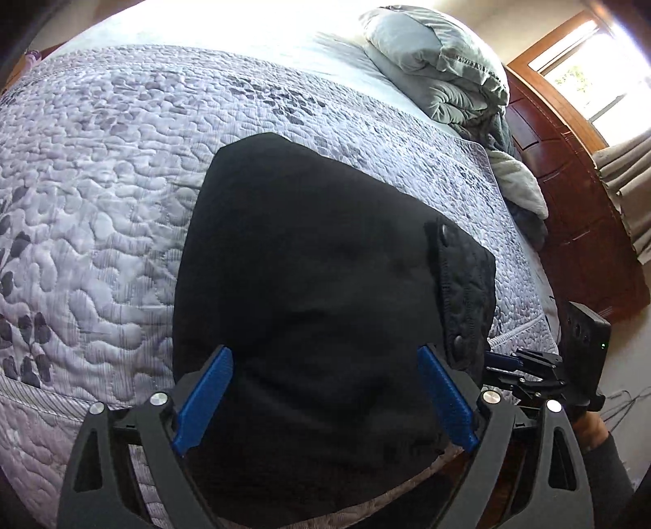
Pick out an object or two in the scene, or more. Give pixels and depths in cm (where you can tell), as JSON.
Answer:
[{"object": "bed", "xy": [102, 163]}, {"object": "black pants", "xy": [309, 293], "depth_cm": 12.8}]

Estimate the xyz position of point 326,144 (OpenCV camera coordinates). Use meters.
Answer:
(0.001, -0.183, 0.313)

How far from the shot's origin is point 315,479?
10.3cm

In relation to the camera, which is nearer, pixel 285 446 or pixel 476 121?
pixel 285 446

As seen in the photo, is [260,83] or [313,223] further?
[260,83]

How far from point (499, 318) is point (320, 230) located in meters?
0.430

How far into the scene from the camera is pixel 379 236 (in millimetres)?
151

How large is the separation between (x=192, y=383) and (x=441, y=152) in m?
0.731

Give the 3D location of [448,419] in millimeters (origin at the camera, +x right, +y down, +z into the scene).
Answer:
(48, 55, 76)

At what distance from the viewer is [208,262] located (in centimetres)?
12.6

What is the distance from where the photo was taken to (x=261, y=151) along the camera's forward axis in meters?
0.148

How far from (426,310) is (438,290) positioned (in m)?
0.021

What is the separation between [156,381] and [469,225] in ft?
1.790

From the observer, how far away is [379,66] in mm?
791

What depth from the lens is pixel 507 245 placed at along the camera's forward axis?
549mm

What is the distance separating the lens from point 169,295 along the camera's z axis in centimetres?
14.5

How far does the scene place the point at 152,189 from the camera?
166mm

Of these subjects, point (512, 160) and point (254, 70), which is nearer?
point (254, 70)
